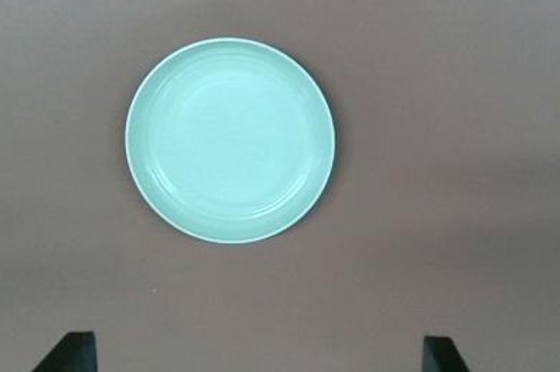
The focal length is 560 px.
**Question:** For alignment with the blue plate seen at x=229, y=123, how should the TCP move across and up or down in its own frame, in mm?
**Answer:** Shift 56 mm to the left and 38 mm up.

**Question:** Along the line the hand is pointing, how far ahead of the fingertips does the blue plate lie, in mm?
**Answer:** Approximately 386 mm.

